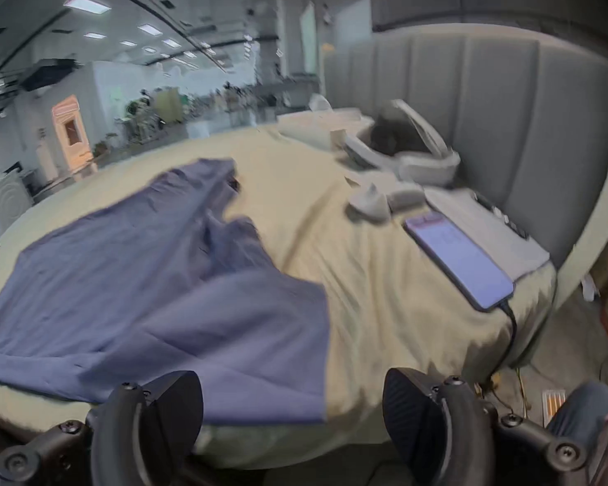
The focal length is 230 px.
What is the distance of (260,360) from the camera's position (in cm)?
15.5

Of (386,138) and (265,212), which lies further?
(386,138)

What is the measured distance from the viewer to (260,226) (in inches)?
12.01

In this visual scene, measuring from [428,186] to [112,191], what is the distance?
77.3 cm

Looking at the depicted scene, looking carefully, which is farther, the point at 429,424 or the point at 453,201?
the point at 453,201

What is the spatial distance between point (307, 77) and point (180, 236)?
3626mm

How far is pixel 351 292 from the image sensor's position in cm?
21.4

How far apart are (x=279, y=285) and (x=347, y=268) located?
0.07 metres

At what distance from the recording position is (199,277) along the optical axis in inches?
9.14

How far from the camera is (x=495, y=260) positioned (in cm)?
24.2

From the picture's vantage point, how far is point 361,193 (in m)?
0.32

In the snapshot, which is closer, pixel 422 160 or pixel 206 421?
pixel 206 421

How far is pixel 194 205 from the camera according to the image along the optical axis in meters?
0.36

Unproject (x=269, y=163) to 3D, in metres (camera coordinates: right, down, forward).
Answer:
(-0.074, -0.177, 0.503)

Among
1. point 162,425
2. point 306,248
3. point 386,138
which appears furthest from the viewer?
point 386,138

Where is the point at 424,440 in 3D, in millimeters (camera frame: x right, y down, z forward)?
(45, 69, 56)

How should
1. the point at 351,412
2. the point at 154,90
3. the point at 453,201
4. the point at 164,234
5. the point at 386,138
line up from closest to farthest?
the point at 351,412, the point at 164,234, the point at 453,201, the point at 386,138, the point at 154,90

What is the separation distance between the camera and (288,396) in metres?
0.14

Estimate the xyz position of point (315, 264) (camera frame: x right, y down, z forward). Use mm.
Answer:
(13, 22, 247)

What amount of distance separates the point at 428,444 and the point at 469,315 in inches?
7.05

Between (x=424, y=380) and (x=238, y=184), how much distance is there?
41.7cm

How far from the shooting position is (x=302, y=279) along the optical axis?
0.23 meters

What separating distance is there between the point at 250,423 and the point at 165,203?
396mm
